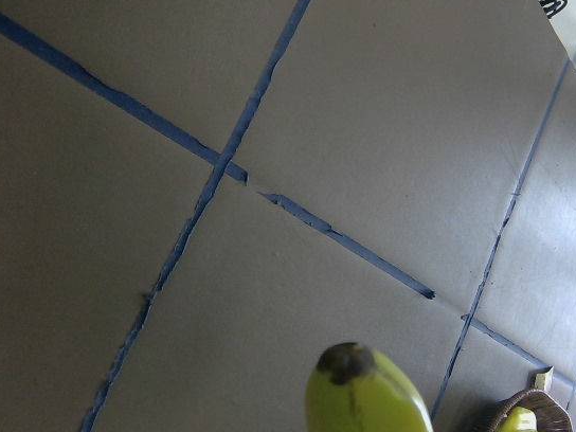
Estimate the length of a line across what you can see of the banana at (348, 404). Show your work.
True span ≈ 2.8 cm
Opposite edges: (305, 404), (424, 404)
Span in the image = 424 - 305 = 119 px
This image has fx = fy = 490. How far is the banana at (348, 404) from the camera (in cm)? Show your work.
Depth = focal length × true span / span in the image = 490 × 2.8 / 119 = 11.5 cm
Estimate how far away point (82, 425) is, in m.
0.326
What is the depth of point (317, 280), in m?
0.445
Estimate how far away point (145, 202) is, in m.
0.335
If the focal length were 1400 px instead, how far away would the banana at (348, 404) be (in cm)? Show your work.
Depth = focal length × true span / span in the image = 1400 × 2.8 / 119 = 32.9 cm
